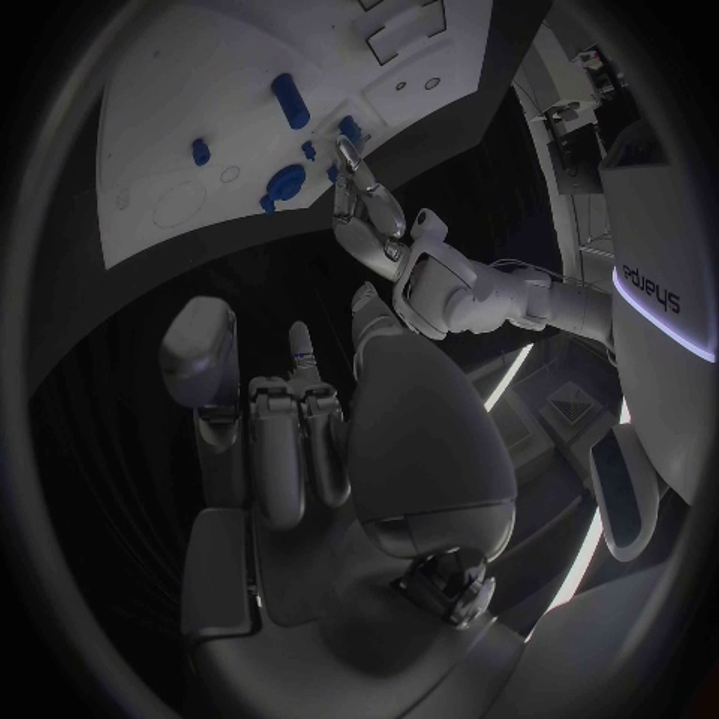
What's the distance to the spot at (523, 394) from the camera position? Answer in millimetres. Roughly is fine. 1871 mm
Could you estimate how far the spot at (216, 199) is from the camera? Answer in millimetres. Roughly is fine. 182 mm
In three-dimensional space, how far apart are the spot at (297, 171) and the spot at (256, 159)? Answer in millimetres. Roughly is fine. 75 mm
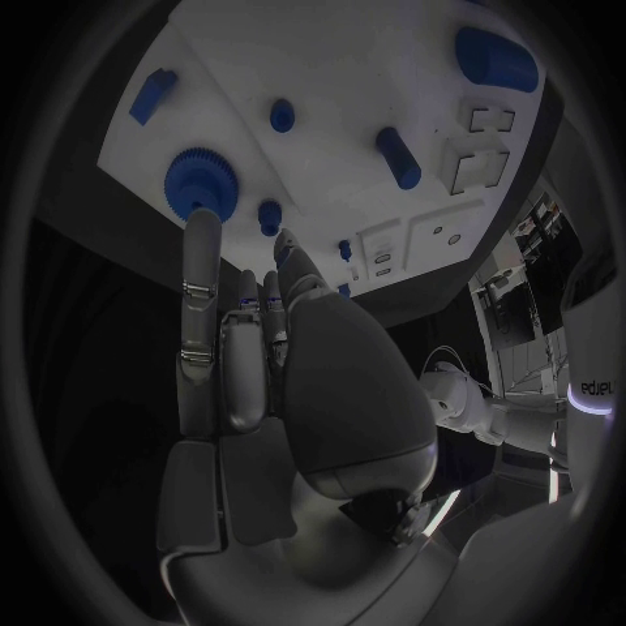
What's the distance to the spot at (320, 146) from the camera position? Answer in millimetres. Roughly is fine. 98 mm
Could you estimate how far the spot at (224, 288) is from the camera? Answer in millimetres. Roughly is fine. 263 mm
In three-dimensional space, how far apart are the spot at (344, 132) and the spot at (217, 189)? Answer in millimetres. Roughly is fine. 95 mm
